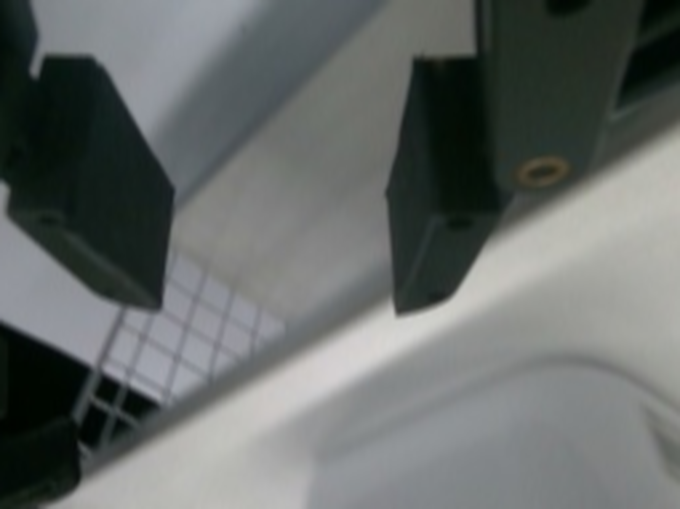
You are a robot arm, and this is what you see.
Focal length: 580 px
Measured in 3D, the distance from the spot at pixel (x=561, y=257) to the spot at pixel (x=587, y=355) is 2.5 inches.
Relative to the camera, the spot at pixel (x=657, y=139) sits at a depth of 4.2 inches.
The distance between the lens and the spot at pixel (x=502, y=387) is 7.1 inches.
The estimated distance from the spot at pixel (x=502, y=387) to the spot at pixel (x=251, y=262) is 9.9 inches.
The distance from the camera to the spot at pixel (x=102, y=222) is 3.4 inches.
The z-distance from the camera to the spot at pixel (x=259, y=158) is 13.4 inches.
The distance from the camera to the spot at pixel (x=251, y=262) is 15.8 inches.
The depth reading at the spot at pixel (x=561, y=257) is 5.1 inches.
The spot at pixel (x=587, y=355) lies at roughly 7.1 inches from the camera.
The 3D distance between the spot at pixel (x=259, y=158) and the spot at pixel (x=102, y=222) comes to 10.3 inches.
